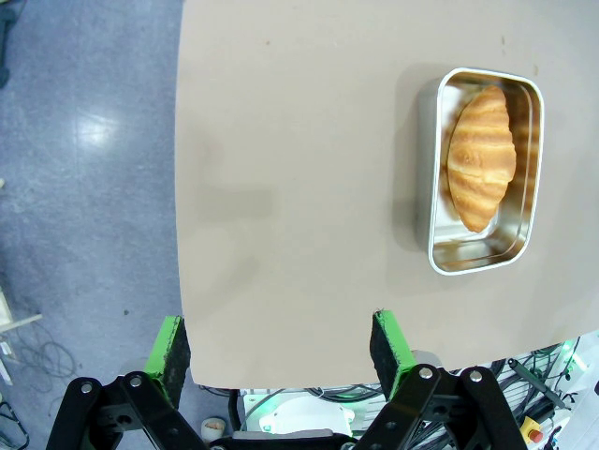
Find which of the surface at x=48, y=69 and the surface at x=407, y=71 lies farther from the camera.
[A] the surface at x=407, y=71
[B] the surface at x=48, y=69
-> [B] the surface at x=48, y=69
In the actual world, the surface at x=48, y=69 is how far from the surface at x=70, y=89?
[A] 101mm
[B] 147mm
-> [B] 147mm
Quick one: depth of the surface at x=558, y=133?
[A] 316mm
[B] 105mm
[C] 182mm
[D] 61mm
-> [A] 316mm
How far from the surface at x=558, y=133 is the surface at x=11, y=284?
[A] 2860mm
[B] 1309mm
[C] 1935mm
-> [C] 1935mm
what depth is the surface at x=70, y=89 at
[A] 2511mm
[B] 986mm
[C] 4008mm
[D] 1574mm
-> [B] 986mm
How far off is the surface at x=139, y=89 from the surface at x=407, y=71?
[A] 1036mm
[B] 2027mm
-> [A] 1036mm
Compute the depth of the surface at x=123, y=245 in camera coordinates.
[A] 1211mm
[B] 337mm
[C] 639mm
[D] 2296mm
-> [A] 1211mm
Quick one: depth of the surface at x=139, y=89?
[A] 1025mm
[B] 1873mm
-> [A] 1025mm
